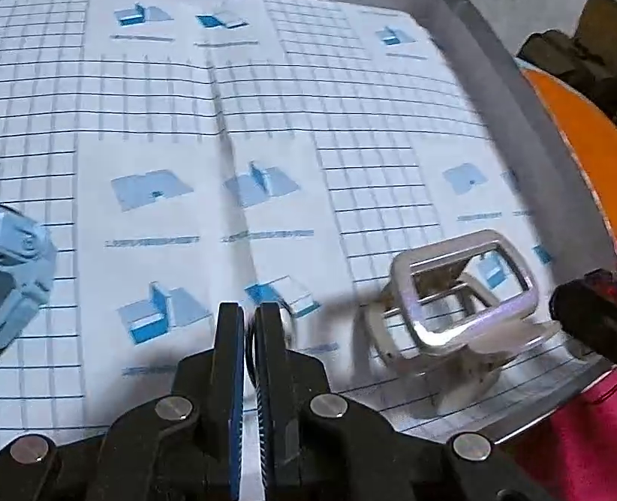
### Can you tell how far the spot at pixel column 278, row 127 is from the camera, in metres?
It's about 0.186 m away.

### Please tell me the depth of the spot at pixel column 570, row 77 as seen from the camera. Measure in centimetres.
It's roughly 106.4 cm from the lens.

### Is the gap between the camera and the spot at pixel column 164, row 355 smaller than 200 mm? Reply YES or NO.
YES

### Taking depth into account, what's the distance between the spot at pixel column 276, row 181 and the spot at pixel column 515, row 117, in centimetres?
Straight line: 14.5 cm.

